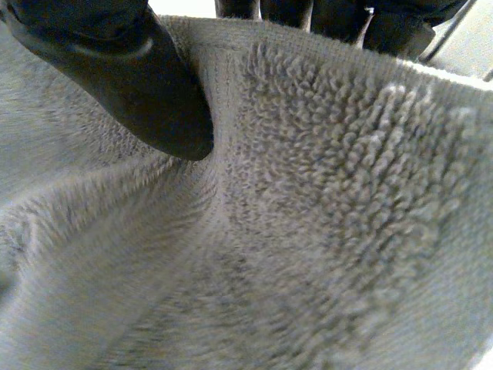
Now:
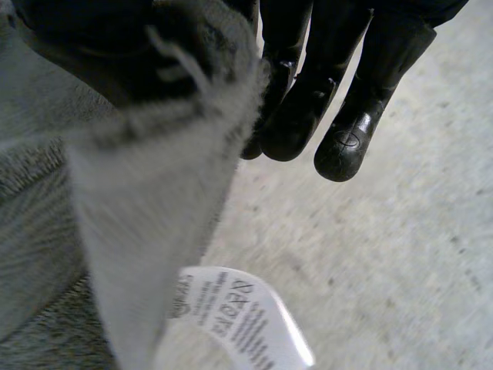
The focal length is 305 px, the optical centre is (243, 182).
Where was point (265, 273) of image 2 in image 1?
out of view
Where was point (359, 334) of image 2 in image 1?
out of view
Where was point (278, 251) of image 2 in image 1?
out of view
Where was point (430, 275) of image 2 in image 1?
out of view
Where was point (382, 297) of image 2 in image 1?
out of view
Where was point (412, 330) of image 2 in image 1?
out of view
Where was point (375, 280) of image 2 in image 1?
out of view
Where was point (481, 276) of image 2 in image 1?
out of view
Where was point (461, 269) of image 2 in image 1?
out of view
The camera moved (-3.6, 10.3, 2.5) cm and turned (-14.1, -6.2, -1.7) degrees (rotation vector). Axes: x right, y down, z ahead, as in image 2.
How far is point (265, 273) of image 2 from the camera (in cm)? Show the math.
Same point in image 1: out of view, so can't triangulate
Depth by eye ≈ 51.7 cm
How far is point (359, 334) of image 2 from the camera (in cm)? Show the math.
Same point in image 1: out of view, so can't triangulate
Depth by eye ≈ 49.9 cm
